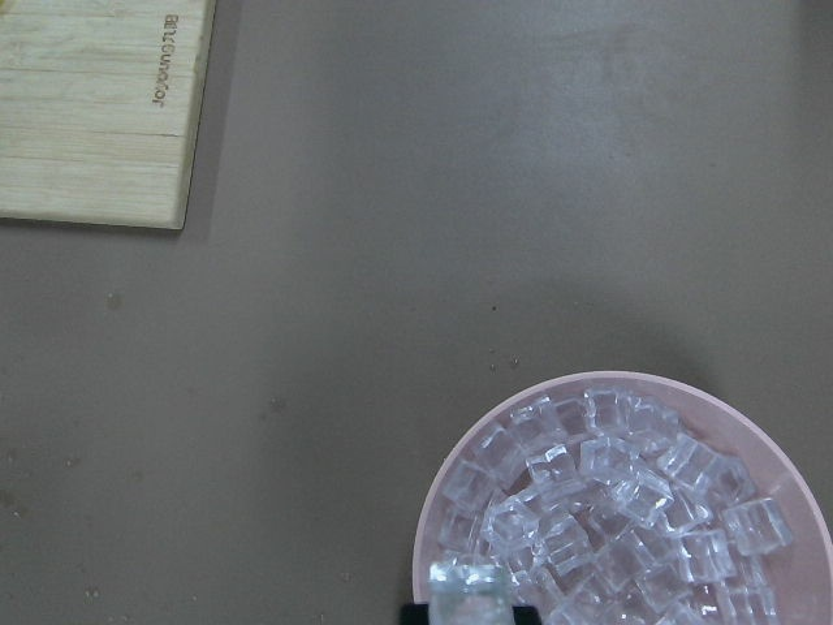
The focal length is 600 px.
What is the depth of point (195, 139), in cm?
44.2
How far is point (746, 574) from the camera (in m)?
0.316
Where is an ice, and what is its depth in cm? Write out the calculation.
Position in the image: (756, 526)
Edges: (733, 538), (781, 514)
Apparent size = √((781 − 733)² + (538 − 514)²) = 54 px
Real size ≈ 2.7 cm
Depth = focal length × real size ÷ apparent size = 600 × 2.7 ÷ 54 = 30.0 cm
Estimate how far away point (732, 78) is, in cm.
40.9
